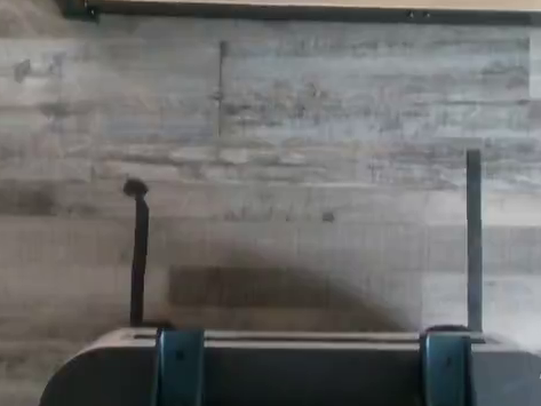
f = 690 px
Query: Say how much deeper the point at x=327, y=55 sits than the point at x=299, y=342. (Unit: centimetres) Leave out the unit.
Result: 29.0
Query: distance from camera to the point at x=157, y=128 in centimetres? Leave out the unit.
Result: 96.2
Query: how far is the point at x=337, y=235 from the point at x=157, y=128 in real life
(Unit: centimetres) Leave out the unit.
Result: 29.3
Query: Where along the depth axis is the point at x=337, y=235, counting from the camera in centimetres? Leave out the unit.
Result: 95.7
Query: distance camera the point at x=446, y=310
(Unit: centimetres) Leave out the unit.
Result: 95.5
Query: How far off is the point at x=352, y=183 from whoever took this picture in centimetres? Leave out the unit.
Result: 95.8
Query: How far does the point at x=134, y=263 lie from the point of view of this shot in centimetres? Leave out the unit.
Result: 96.1
Query: Please give distance of the point at x=327, y=55 from the point at x=134, y=263. (Unit: centimetres) Leave out the unit.
Result: 39.6
